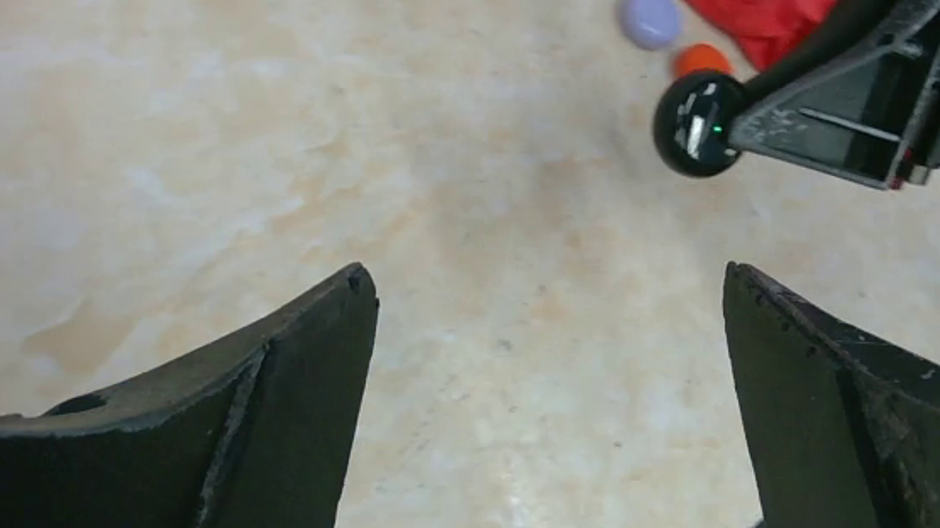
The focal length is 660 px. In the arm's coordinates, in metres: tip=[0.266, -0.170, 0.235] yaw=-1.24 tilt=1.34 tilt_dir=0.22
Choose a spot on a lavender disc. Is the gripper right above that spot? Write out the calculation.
Lavender disc: pixel (651, 16)
Going straight down, the gripper lands at: (369, 405)
Offset right in the image: about 0.170 m
Offset up in the image: about 0.288 m
Image right, in the arm's axes = (cos(yaw), sin(yaw)) = (cos(-1.24), sin(-1.24)) = (0.325, -0.946)
Image up, in the arm's axes = (-sin(yaw), cos(yaw)) = (0.946, 0.325)
Move = offset right * image right + offset up * image up = 0.170 * (0.325, -0.946) + 0.288 * (0.946, 0.325) = (0.328, -0.067) m
Goal = tip + move = (0.266, -0.170) + (0.328, -0.067) = (0.594, -0.237) m
Length of the move = sqrt(0.328^2 + (-0.067)^2) = 0.335 m
Lined up (within 0.02 m)? 0.335 >= 0.02, so no
